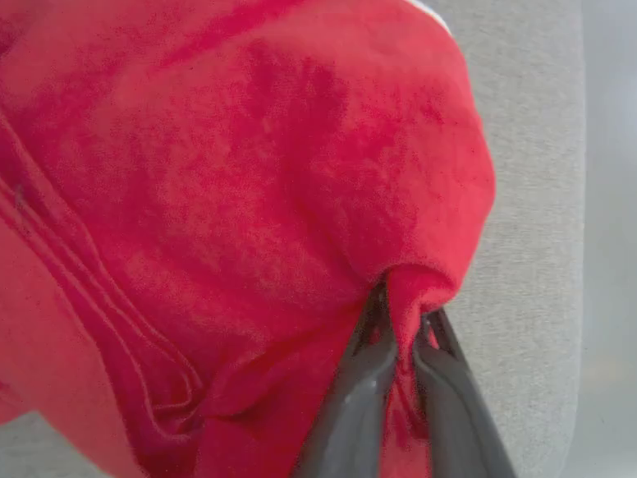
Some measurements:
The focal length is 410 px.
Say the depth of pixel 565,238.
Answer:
Around 210 millimeters.
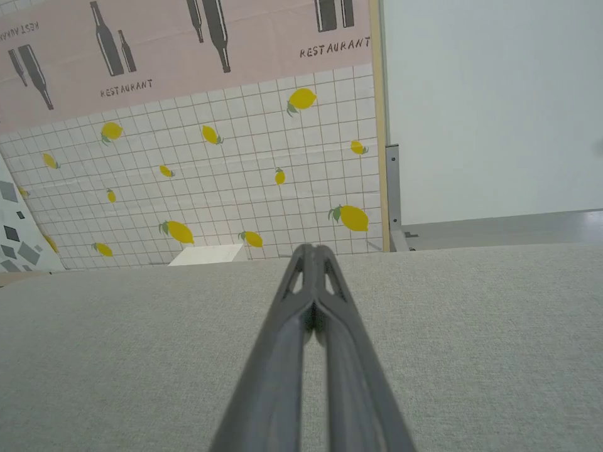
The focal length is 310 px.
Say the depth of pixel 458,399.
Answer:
Around 217 millimeters.
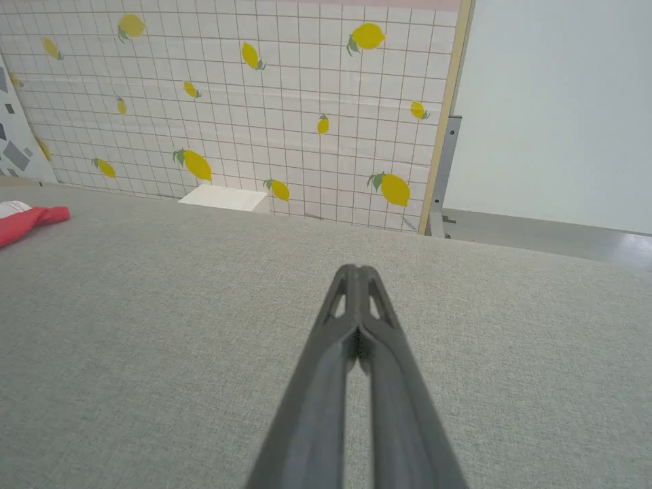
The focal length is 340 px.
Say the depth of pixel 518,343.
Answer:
Around 267 millimeters.
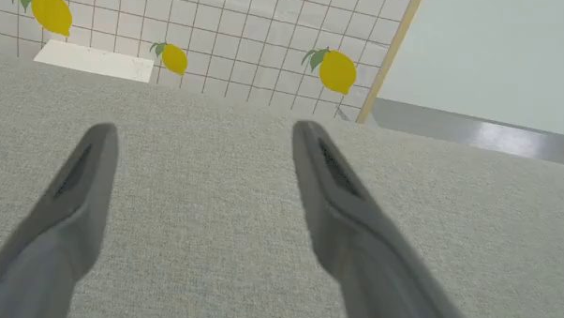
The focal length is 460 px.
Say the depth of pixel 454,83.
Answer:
Around 1221 millimeters.
